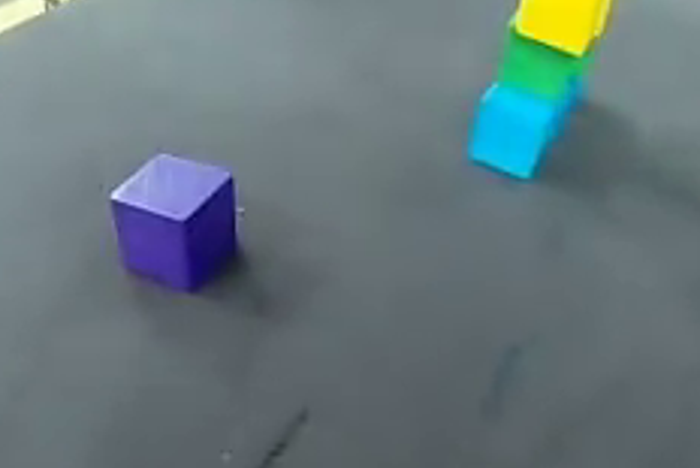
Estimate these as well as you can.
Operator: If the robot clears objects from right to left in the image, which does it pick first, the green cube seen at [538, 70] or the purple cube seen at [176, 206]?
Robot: the green cube
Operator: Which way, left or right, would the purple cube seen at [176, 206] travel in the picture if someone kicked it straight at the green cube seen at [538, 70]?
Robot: right
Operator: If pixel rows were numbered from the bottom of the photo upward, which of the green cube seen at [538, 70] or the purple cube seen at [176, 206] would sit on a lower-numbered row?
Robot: the purple cube
